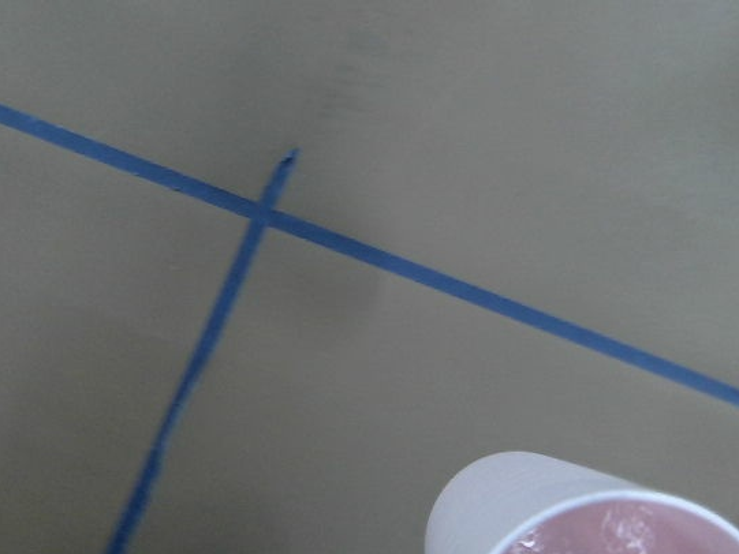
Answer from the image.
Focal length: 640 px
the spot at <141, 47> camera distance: 35.7 cm
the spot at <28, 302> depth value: 34.1 cm
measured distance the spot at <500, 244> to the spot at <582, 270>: 5.0 cm
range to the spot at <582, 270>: 36.4 cm
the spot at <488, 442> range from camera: 35.3 cm
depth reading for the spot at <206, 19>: 36.1 cm
